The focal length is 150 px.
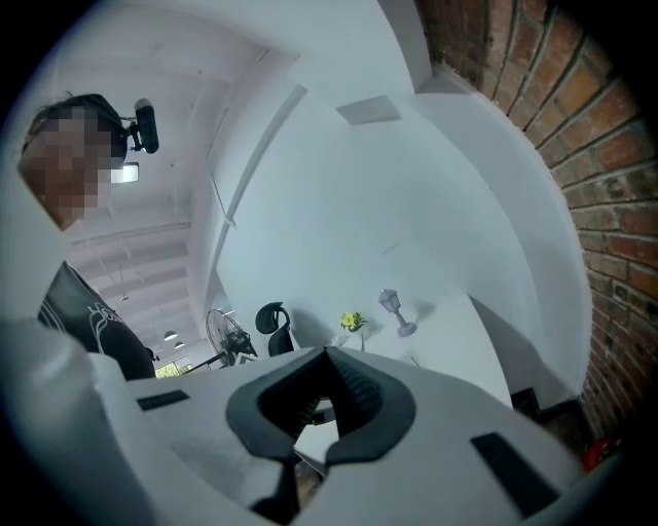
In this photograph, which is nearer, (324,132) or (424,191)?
(424,191)

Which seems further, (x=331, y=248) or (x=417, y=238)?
(x=331, y=248)

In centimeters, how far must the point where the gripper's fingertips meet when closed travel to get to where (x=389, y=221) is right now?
57.5

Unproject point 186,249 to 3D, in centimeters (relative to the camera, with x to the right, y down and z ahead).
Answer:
(-322.4, -34.9, 277.4)

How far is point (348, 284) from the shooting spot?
74.1 centimetres

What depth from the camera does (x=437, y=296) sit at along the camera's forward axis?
0.525 meters

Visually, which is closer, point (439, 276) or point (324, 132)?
point (439, 276)

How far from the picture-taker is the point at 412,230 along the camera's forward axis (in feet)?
1.756

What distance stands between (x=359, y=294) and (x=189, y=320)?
19.507ft

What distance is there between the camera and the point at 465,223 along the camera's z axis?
1.384ft

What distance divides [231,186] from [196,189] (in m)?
1.343

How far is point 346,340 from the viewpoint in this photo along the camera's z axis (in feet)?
2.524

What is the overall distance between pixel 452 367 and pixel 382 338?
34.4cm

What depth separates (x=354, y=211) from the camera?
651 mm

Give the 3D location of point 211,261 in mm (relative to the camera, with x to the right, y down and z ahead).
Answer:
(-1536, -40, 1740)

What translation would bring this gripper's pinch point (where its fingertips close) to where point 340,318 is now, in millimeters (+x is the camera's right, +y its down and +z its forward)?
(68, 241, 704)

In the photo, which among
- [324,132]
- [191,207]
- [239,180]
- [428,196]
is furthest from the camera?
[191,207]

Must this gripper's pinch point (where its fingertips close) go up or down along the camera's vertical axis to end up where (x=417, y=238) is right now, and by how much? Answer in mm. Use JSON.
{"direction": "up", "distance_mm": 149}

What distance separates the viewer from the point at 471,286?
17.49 inches

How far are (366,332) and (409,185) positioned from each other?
0.637 m

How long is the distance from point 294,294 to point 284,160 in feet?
2.748

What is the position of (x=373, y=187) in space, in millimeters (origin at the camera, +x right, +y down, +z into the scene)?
(180, -314, 581)

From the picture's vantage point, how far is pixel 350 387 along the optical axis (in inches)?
3.08

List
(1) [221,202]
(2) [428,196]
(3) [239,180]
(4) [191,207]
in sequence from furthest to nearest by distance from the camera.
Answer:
(4) [191,207], (1) [221,202], (3) [239,180], (2) [428,196]

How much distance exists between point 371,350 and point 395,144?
807mm

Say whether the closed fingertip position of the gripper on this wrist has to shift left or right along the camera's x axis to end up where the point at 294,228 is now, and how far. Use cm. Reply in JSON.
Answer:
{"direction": "left", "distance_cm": 19.3}

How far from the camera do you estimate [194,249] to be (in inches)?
88.52
